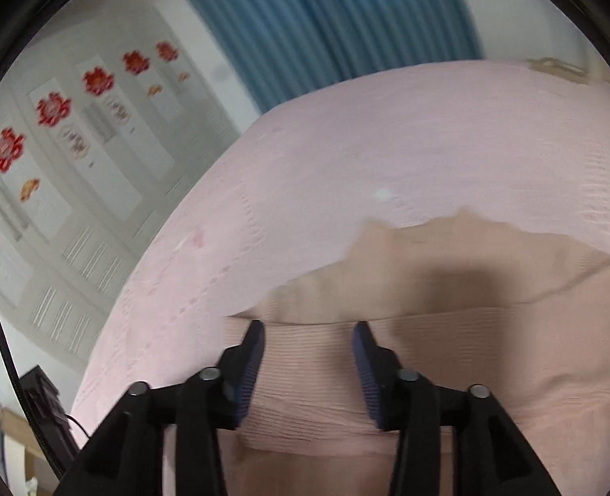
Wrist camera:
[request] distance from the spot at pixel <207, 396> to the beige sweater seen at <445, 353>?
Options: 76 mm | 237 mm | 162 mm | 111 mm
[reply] 162 mm
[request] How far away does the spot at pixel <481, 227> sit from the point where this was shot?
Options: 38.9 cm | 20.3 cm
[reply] 20.3 cm
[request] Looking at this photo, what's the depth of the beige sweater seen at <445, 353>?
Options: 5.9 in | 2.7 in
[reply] 5.9 in
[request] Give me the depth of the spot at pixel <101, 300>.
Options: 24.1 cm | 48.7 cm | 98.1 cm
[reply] 98.1 cm
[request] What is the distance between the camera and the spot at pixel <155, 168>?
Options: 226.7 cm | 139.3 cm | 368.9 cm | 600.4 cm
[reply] 139.3 cm
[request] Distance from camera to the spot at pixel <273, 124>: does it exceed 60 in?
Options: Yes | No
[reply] No
